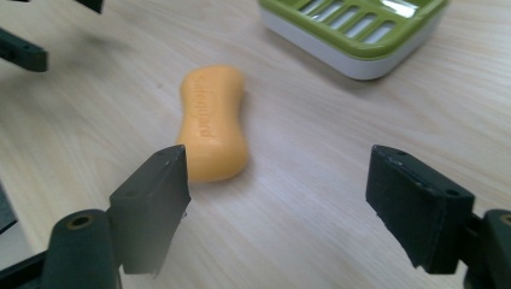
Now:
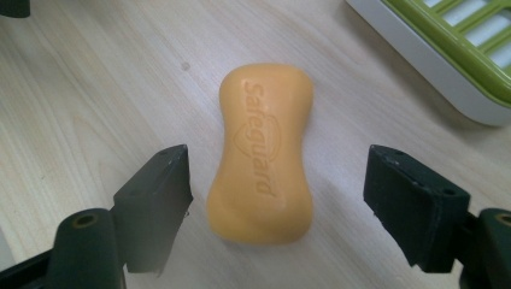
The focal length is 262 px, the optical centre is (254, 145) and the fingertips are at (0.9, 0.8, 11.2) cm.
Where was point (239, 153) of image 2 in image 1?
[189, 117]
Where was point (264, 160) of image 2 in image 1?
[206, 117]
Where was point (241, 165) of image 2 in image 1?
[190, 123]
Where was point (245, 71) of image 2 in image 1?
[193, 72]
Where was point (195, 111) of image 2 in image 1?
[167, 112]
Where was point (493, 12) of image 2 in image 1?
[360, 16]
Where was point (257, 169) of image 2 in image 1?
[201, 123]
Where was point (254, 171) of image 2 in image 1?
[199, 125]
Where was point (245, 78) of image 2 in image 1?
[193, 75]
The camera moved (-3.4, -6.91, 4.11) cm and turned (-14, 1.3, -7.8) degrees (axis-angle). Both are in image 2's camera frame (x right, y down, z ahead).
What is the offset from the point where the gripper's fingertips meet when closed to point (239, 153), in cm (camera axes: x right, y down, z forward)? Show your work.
In image 1: (189, 117)
Lens distortion: small
Corrected for the turn = (189, 117) rotated by (14, -1.3, 7.8) degrees = (188, 39)
Parallax in y = 39 − 153 = -114 px
Pixels from centre = 39 − 145 = -106 px
Depth = (focal length × move down − pixels from centre × move ahead) ÷ parallax = (262 × (-6.91) − (-106) × 4.11) ÷ (-114) = (-1810.42 − (-435.66)) ÷ (-114) = -1374.76 ÷ (-114) = 12.1 cm
Right of the camera = (x − centre x) × depth ÷ focal length = (239 − 254) × 12.1 ÷ 262 = -0.7 cm
Down from the camera = (y − centre y) × depth ÷ focal length = (153 − 145) × 12.1 ÷ 262 = 0.4 cm
Offset = (right, down, depth) − fingertips = (-0.7, 0.4, 12.1) − (0.9, 0.8, 11.2) = (-1.6, -0.4, 0.9) cm
If I closed now, would that point be between the fingertips? maybe
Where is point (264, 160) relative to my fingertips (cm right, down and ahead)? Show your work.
In image 1: (206, 117)
Lens distortion: small
Corrected for the turn = (206, 117) rotated by (14, -1.3, 7.8) degrees = (206, 42)
Parallax in y = 42 − 160 = -118 px
Pixels from centre = 42 − 145 = -103 px
Depth = (focal length × move down − pixels from centre × move ahead) ÷ parallax = (262 × (-6.91) − (-103) × 4.11) ÷ (-118) = (-1810.42 − (-423.33)) ÷ (-118) = -1387.09 ÷ (-118) = 11.8 cm
Right of the camera = (x − centre x) × depth ÷ focal length = (264 − 254) × 11.8 ÷ 262 = 0.5 cm
Down from the camera = (y − centre y) × depth ÷ focal length = (160 − 145) × 11.8 ÷ 262 = 0.7 cm
Offset = (right, down, depth) − fingertips = (0.5, 0.7, 11.8) − (0.9, 0.8, 11.2) = (-0.4, -0.1, 0.6) cm
If I closed now, would that point be between the fingertips? maybe
